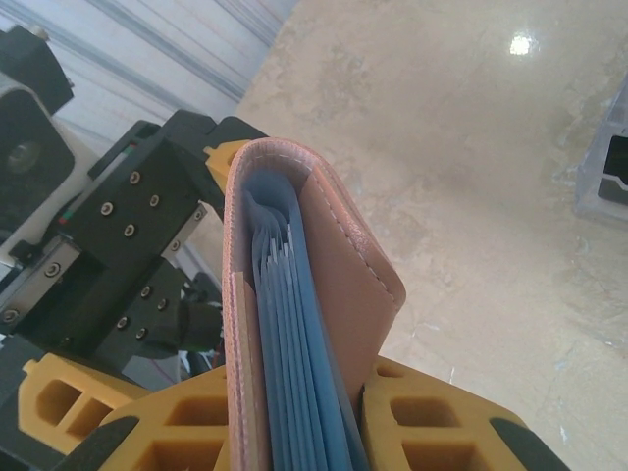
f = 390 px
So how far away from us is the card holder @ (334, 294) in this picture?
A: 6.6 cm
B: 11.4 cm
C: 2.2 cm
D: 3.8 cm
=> A: 6.6 cm
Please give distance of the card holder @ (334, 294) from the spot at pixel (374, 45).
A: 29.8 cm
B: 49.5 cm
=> B: 49.5 cm
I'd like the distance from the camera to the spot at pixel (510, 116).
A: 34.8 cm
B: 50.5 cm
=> A: 34.8 cm
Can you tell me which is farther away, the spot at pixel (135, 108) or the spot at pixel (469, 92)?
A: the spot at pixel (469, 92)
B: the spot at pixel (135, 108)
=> B: the spot at pixel (135, 108)
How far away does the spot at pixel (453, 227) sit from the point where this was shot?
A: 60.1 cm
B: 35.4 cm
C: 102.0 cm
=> B: 35.4 cm
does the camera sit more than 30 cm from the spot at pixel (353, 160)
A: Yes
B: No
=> A: Yes
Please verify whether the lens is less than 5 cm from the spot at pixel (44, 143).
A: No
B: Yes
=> A: No
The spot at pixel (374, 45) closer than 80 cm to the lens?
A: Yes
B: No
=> A: Yes
